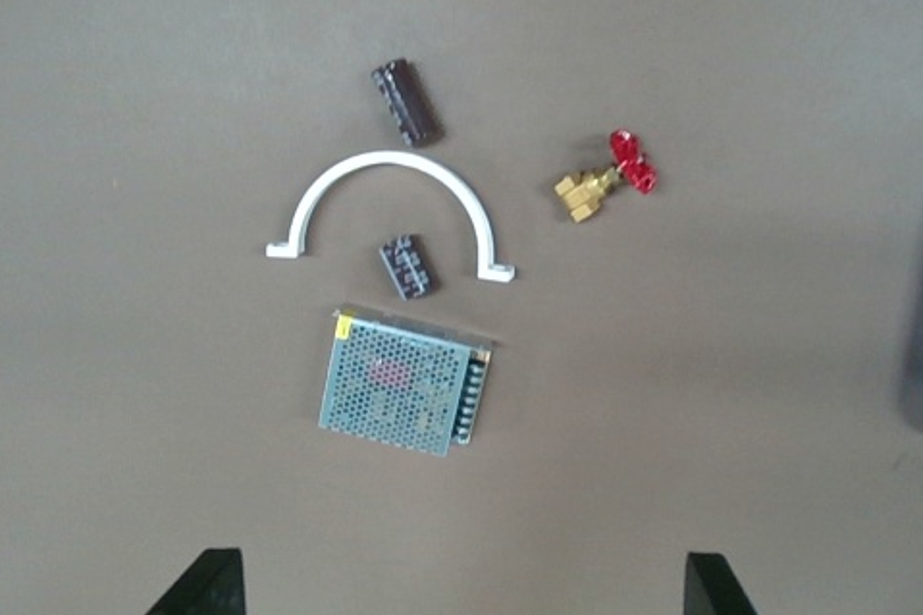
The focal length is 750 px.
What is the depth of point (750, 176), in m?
0.59
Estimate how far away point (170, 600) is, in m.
0.13
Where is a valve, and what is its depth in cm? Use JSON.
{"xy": [584, 187], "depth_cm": 57.5}
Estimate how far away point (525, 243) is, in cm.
61.2
